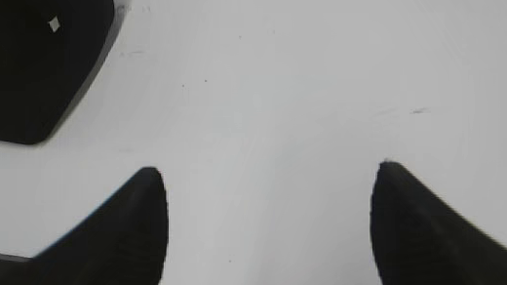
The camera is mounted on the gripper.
### Am I, at my fingertips, closer than 700 mm to the bag at (21, 16)? Reply YES or NO.
YES.

